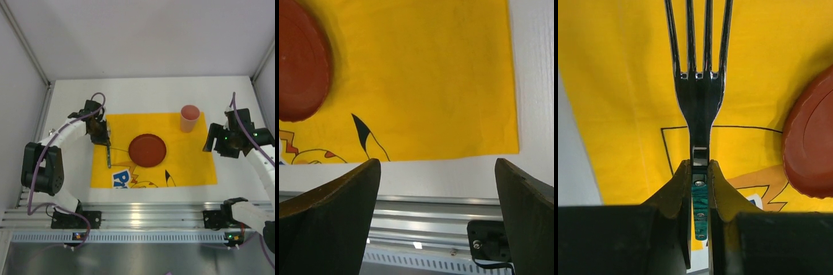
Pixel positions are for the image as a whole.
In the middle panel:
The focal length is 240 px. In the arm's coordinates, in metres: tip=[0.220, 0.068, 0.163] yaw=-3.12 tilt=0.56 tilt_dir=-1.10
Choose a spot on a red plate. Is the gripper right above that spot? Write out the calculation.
Red plate: pixel (282, 46)
Spot straight below the gripper: (472, 100)
Gap right in the image ~ -0.254 m
Gap up in the image ~ 0.056 m
Image right, in the arm's axes = (cos(yaw), sin(yaw)) = (cos(-3.12), sin(-3.12)) = (-1.000, -0.022)
Image up, in the arm's axes = (-sin(yaw), cos(yaw)) = (0.022, -1.000)
Move = gap right * image right + gap up * image up = -0.254 * (-1.000, -0.022) + 0.056 * (0.022, -1.000) = (0.255, -0.050) m
New position = tip + move = (0.220, 0.068) + (0.255, -0.050) = (0.475, 0.018) m
Length of the move = sqrt(0.255**2 + (-0.050)**2) = 0.260 m
Lined up (within 0.02 m)? 0.260 >= 0.02, so no
